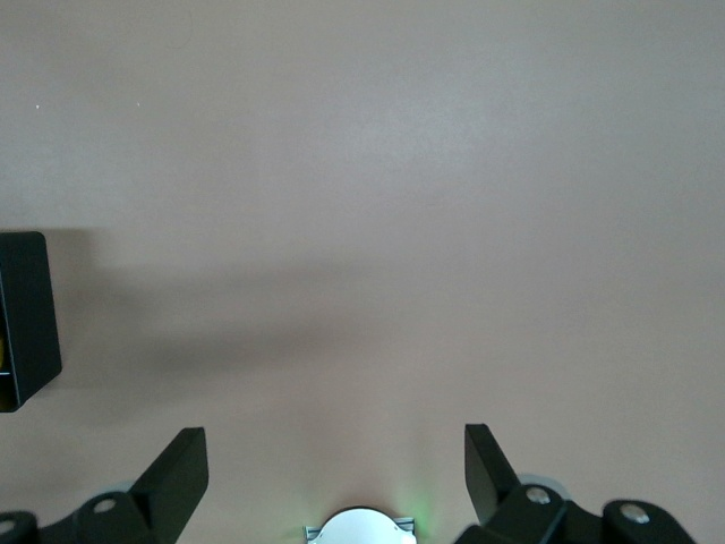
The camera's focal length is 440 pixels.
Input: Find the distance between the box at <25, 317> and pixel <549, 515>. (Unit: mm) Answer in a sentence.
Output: The distance separating the box at <25, 317> and pixel <549, 515> is roughly 690 millimetres.
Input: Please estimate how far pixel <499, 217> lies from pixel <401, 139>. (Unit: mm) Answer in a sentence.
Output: Going straight from pixel <499, 217> to pixel <401, 139> covers 182 millimetres.
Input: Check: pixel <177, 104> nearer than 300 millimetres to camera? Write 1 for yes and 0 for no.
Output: 0
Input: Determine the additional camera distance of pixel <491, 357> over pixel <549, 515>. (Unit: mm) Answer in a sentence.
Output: In this image, pixel <491, 357> is behind pixel <549, 515> by roughly 590 millimetres.
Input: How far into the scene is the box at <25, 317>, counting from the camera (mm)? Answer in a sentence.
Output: Measured from the camera, the box at <25, 317> is 578 millimetres away.
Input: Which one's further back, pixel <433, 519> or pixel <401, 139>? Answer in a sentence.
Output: Of pixel <433, 519> and pixel <401, 139>, the camera is farther from pixel <433, 519>.
